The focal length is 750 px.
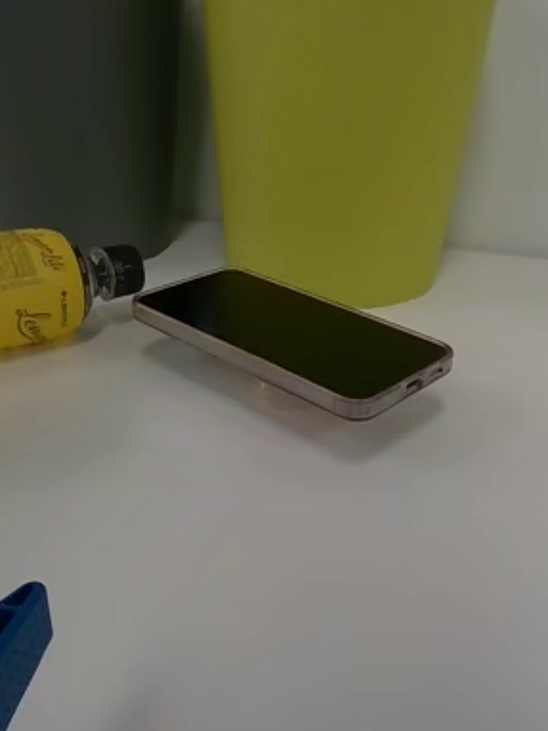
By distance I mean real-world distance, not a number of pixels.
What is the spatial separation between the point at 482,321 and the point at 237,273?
0.173 metres

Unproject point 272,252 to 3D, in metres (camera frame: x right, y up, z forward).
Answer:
(-0.001, 0.076, 0.514)

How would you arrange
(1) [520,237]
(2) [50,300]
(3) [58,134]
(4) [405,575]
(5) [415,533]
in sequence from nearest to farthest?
(4) [405,575] < (5) [415,533] < (2) [50,300] < (3) [58,134] < (1) [520,237]

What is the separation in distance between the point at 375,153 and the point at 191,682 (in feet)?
1.118

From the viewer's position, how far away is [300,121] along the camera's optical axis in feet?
1.502

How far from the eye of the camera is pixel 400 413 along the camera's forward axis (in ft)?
1.264

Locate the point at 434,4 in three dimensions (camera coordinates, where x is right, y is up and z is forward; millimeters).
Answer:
(92, 207, 425)

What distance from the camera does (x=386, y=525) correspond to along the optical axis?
0.990 ft

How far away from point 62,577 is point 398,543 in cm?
12.7

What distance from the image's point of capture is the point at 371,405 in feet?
1.041

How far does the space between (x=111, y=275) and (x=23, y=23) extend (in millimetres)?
164

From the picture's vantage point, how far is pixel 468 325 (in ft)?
1.623

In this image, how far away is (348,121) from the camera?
17.87 inches

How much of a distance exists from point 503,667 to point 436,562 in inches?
2.07

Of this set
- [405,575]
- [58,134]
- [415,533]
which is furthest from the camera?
[58,134]

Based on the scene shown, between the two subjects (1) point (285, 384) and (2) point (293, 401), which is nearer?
(1) point (285, 384)

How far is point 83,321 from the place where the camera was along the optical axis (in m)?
0.480

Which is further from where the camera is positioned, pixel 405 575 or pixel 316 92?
pixel 316 92

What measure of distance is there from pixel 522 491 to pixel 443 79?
26.8cm

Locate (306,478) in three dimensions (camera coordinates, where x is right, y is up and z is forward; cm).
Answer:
(1.5, -5.0, 33.2)

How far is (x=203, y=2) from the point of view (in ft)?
1.559

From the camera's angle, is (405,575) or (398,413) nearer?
(405,575)

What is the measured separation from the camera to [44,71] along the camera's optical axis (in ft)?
1.596
